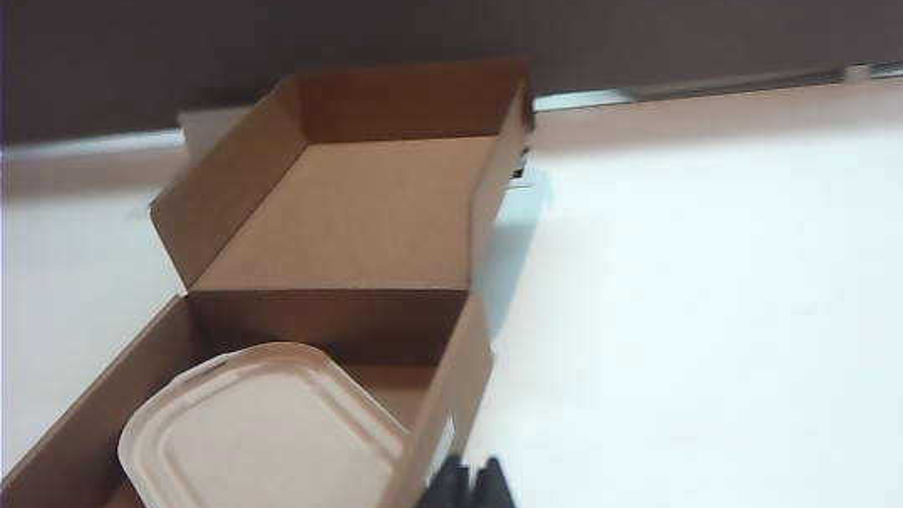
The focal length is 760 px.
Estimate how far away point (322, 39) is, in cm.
76.7
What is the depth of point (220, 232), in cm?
53.2
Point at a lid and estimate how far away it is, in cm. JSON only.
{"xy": [362, 178], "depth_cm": 58.4}
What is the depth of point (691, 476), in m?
0.391
